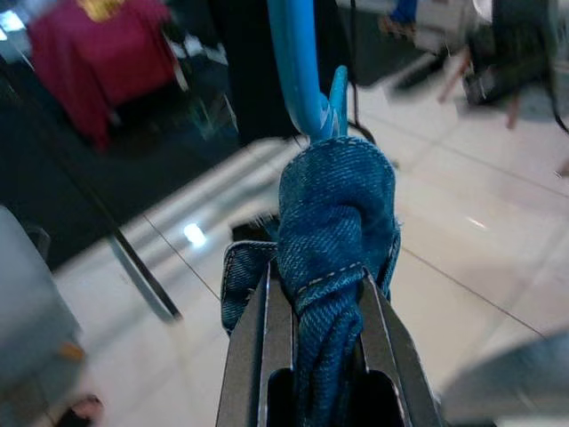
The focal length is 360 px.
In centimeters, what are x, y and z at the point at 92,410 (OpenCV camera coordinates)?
(-51.3, 52.5, 95.1)

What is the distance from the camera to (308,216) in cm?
8.6

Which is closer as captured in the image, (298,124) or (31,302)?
(298,124)

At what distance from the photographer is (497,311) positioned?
99.4cm

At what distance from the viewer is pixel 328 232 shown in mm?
84

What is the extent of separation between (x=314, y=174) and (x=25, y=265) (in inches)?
41.60

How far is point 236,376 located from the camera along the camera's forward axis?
0.222 ft

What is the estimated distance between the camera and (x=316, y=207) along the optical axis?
86 millimetres

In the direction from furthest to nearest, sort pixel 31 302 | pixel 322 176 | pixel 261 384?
pixel 31 302 > pixel 322 176 > pixel 261 384

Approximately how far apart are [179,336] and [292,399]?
43.51 inches

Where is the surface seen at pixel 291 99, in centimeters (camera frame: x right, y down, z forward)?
(0.1, -2.7, 8.7)

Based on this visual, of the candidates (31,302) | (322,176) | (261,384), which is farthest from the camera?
(31,302)

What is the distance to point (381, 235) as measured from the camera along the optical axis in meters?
0.101

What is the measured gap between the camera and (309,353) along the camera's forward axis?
0.071 m

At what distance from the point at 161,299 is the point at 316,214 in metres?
1.101

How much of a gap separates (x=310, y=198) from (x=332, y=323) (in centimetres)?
2.9

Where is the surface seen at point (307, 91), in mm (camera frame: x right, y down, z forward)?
(5, -28, 84)

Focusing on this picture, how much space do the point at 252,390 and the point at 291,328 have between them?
0.57 inches

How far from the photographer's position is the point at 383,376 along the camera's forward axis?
0.067 metres

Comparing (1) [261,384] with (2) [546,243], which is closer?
(1) [261,384]

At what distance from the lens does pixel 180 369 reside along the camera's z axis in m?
1.003

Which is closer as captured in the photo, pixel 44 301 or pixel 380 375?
pixel 380 375

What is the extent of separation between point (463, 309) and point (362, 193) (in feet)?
3.487
